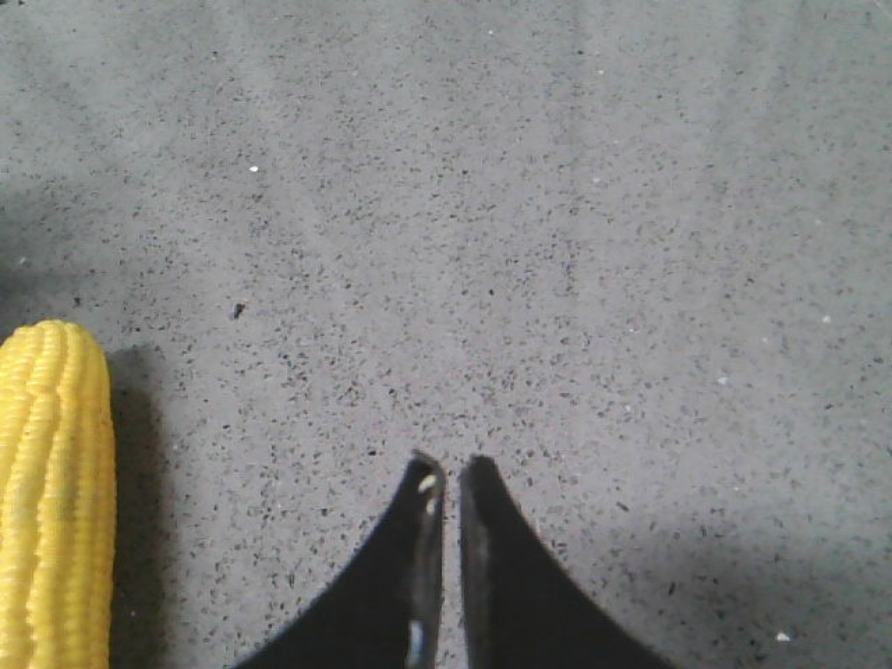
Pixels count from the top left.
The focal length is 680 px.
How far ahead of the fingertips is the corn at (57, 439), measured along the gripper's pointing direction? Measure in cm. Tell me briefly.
The corn at (57, 439): 9.2 centimetres.
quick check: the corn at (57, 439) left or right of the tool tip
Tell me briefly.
My answer: left.
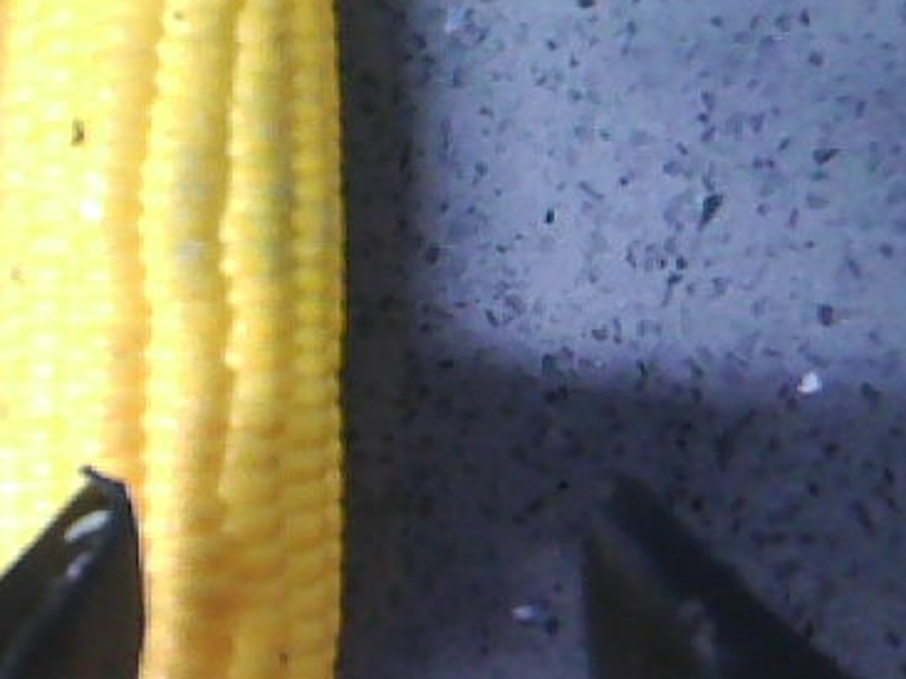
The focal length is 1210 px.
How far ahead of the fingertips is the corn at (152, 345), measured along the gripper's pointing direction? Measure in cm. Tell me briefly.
The corn at (152, 345): 2.2 centimetres.
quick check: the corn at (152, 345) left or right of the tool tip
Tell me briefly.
My answer: left.
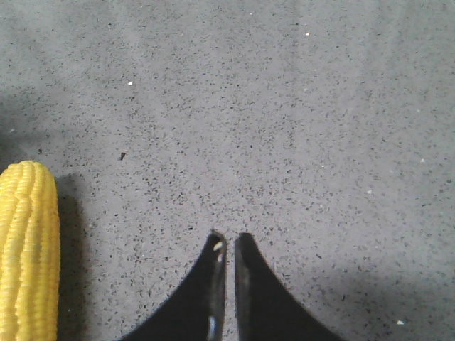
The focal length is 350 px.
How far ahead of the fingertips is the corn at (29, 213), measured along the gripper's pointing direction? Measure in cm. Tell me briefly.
The corn at (29, 213): 9.8 centimetres.
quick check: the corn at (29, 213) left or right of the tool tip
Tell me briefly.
My answer: left.
